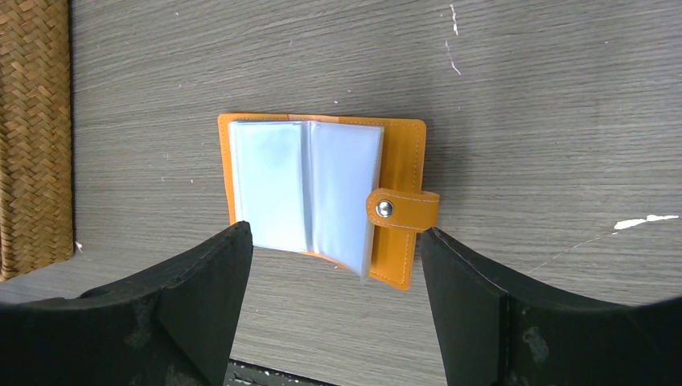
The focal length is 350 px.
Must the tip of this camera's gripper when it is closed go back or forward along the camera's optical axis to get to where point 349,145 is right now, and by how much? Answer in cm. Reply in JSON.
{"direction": "forward", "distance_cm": 6.3}

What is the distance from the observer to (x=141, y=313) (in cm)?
6.8

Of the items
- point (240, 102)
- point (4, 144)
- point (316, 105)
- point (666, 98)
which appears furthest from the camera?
point (4, 144)

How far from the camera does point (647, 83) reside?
0.171 m

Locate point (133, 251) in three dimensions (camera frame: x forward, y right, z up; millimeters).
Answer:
(349, -212, -58)

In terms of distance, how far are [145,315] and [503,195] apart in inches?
7.68

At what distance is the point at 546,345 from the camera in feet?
0.195

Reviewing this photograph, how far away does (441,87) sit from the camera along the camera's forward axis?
20.7cm

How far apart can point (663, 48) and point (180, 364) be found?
0.238 m

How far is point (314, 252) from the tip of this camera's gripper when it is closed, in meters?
0.110

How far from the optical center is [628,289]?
0.193m

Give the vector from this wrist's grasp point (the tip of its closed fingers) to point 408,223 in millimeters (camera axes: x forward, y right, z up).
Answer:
(42, 39, 1)

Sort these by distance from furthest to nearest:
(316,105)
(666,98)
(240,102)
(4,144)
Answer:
(4,144)
(240,102)
(316,105)
(666,98)

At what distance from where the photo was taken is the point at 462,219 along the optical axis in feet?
0.721

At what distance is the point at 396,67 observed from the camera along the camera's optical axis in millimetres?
214

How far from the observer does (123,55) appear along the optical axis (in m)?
0.296

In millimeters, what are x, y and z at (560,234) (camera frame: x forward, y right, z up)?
(200, 126, -23)

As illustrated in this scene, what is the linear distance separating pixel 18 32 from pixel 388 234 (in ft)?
1.108

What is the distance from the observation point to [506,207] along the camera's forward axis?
20.8cm

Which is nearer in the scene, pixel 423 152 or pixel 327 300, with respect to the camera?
pixel 423 152

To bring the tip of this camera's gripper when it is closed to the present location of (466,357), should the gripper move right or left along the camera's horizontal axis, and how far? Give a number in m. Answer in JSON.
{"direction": "right", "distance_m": 0.038}

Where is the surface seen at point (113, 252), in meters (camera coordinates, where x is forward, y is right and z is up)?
(0.362, -0.241, -0.062)

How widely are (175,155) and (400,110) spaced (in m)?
0.198

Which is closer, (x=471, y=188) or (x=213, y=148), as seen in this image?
(x=471, y=188)

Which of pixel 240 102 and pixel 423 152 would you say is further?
pixel 240 102

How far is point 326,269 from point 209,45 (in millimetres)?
192

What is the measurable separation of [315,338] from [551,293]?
0.240 m
